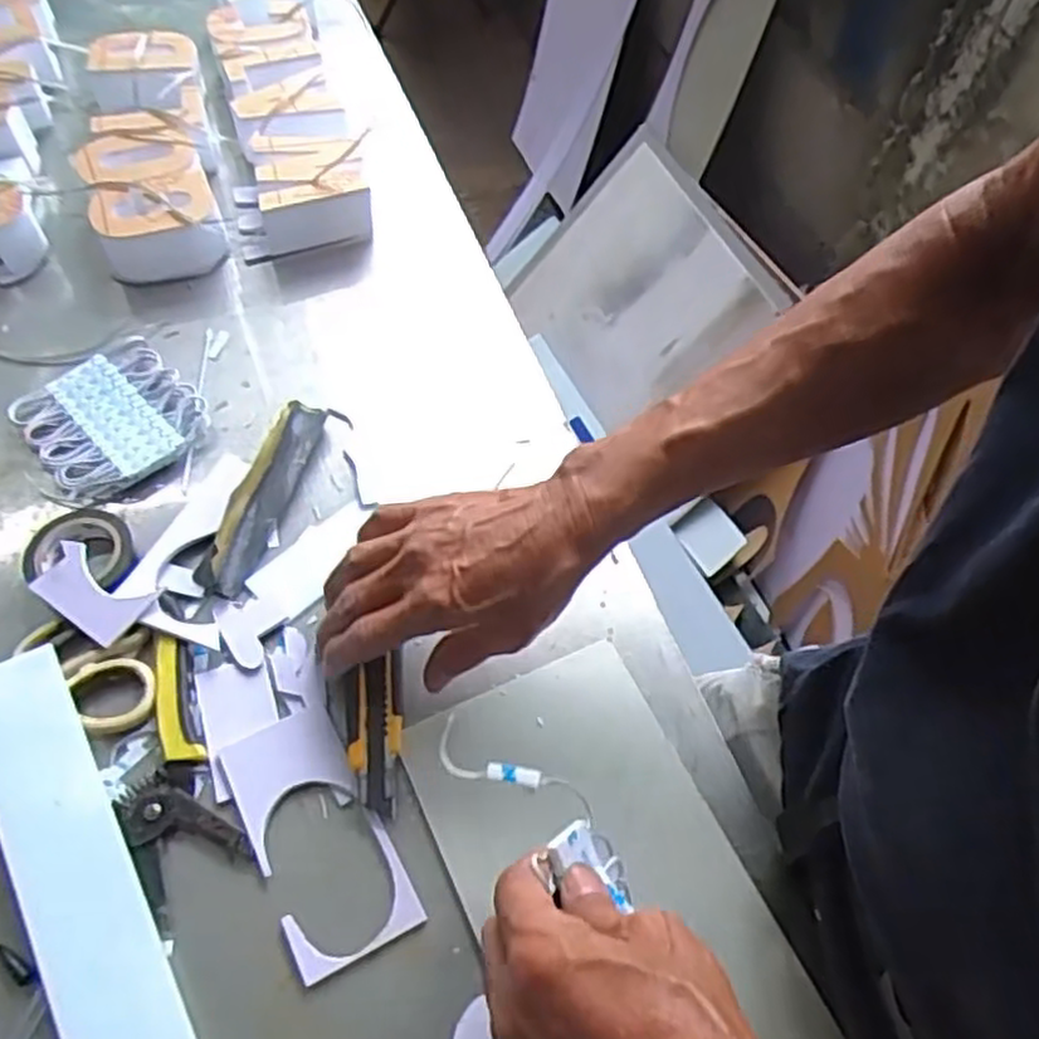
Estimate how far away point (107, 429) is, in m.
0.555
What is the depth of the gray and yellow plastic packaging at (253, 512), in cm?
52.8
